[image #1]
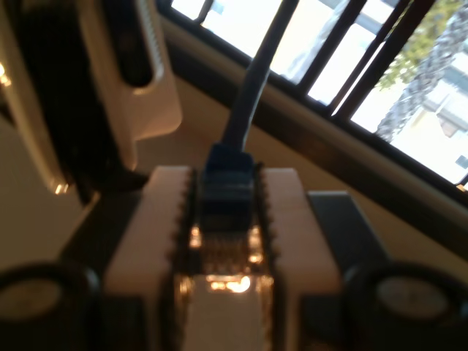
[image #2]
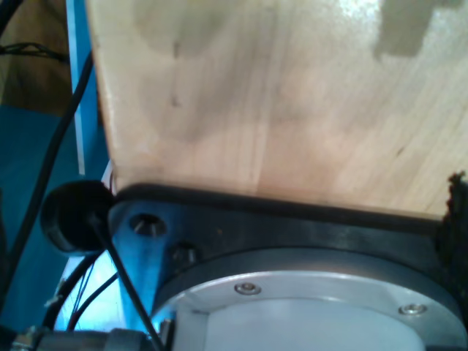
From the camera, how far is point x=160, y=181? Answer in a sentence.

The distance from the camera to point x=160, y=181 is 0.14 m.

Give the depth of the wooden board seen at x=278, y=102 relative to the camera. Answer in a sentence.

The distance from the camera to the wooden board seen at x=278, y=102 is 0.11 m.

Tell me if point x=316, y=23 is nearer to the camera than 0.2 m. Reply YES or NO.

YES

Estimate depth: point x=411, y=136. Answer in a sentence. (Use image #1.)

From where the picture was taken, point x=411, y=136 is about 2.56 m away.

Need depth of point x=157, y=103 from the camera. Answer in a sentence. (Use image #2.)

The depth of point x=157, y=103 is 0.11 m.

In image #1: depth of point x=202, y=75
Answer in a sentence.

The range from the camera to point x=202, y=75 is 2.64 m.

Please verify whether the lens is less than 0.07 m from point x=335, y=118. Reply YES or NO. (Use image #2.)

NO

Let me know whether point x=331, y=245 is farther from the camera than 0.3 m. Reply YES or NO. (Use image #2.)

NO

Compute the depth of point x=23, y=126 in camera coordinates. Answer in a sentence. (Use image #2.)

Point x=23, y=126 has a depth from the camera of 1.40 m.

